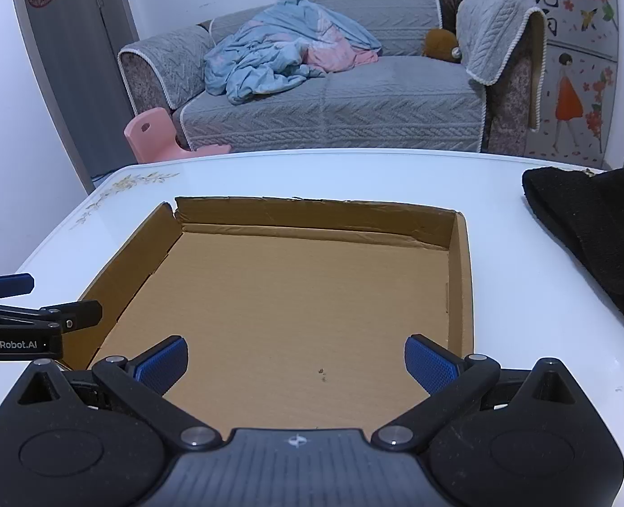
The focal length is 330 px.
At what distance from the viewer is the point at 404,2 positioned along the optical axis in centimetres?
120.2

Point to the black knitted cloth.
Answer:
[600,233]

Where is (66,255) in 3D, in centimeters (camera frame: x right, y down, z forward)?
(-38.3, 0.1, 42.0)

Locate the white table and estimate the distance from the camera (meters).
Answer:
(389, 179), 0.419 meters

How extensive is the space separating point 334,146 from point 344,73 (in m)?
0.33

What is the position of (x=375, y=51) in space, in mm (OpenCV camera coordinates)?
(306, -938, 1327)

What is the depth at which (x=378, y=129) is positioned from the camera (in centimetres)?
109.8

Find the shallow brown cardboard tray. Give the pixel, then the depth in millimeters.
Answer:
(461, 269), 226 millimeters

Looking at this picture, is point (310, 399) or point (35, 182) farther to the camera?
point (35, 182)

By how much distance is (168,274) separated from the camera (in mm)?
340

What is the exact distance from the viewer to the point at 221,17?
1428 mm

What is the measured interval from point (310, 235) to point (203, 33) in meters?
1.62

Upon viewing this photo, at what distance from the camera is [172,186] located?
0.51 m

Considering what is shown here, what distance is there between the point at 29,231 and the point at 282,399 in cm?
144.4

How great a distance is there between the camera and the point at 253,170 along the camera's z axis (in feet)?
1.63

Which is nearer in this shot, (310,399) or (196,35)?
(310,399)

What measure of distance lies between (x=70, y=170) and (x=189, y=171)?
117.7 centimetres

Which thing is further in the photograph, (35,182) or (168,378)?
(35,182)

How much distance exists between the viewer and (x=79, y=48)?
143.5 cm

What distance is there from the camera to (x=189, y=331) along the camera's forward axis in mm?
277
